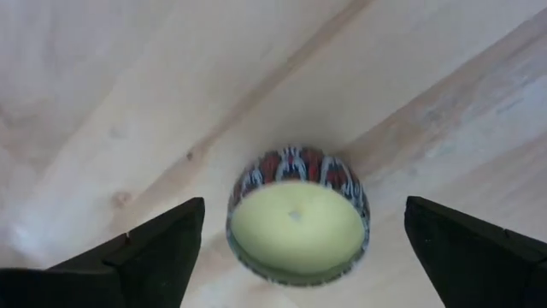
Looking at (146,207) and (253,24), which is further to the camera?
(146,207)

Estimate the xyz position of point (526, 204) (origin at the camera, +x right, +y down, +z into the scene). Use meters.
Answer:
(0.119, 0.023, 0.130)

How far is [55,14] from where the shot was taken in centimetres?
12.4

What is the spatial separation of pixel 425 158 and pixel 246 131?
8.5cm

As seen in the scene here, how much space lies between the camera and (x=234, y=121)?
0.14m

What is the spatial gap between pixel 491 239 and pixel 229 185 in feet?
0.38

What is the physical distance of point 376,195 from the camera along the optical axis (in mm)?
141

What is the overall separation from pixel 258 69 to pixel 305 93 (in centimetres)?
2.3

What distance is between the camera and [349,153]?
132 millimetres

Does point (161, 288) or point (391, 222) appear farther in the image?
point (391, 222)

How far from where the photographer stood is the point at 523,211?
0.13 meters

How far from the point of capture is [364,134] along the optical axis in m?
0.13

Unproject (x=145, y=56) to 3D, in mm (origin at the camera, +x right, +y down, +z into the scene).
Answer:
(-60, -46, 126)

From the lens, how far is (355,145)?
13.0cm

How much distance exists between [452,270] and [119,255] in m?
0.09

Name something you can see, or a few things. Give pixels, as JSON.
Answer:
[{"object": "patterned tin", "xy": [298, 224]}]

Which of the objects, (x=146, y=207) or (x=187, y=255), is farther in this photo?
(x=146, y=207)

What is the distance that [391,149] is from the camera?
5.04 inches
